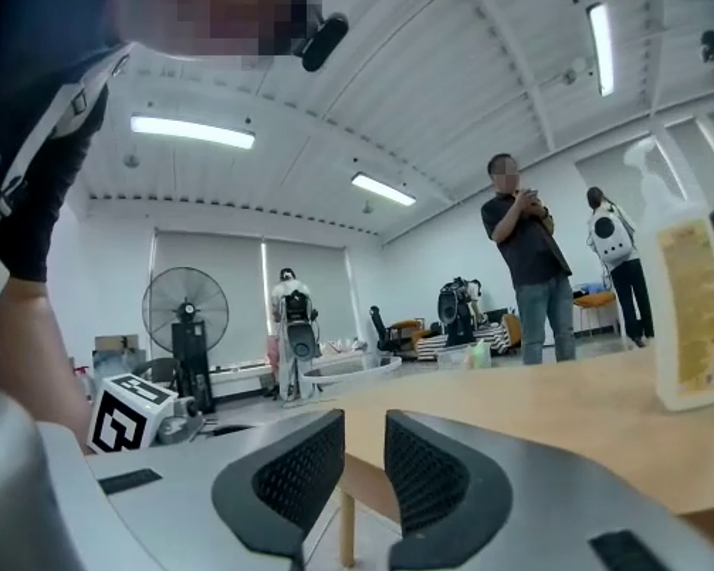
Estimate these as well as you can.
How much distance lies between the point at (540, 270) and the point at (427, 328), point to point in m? Roughly 3.31 m.
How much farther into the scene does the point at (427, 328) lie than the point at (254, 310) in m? Just about 0.92 m.
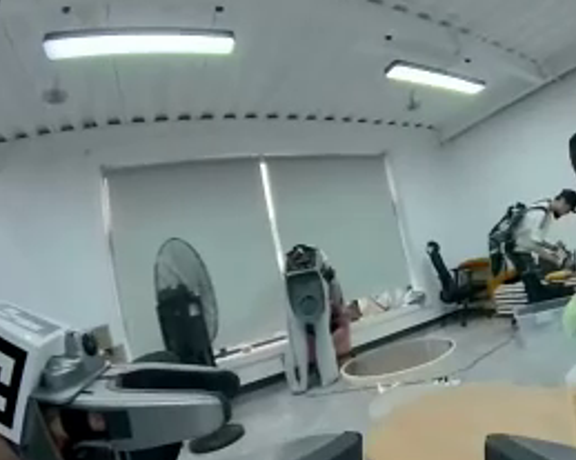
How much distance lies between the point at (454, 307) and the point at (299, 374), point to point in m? Roughly 2.51 m.
